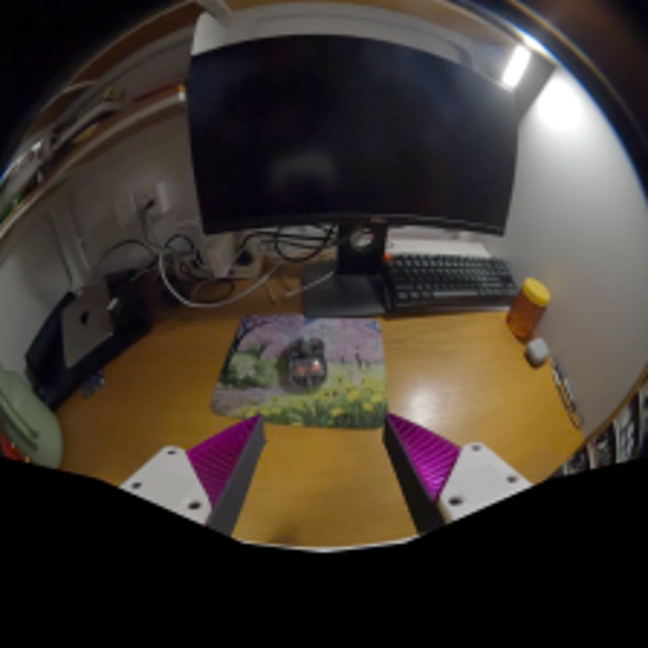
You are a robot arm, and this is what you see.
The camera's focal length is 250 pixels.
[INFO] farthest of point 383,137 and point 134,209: Point 134,209
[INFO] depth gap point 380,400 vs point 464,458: 0.269 meters
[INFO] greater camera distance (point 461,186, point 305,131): Point 461,186
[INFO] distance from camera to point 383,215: 0.363 meters
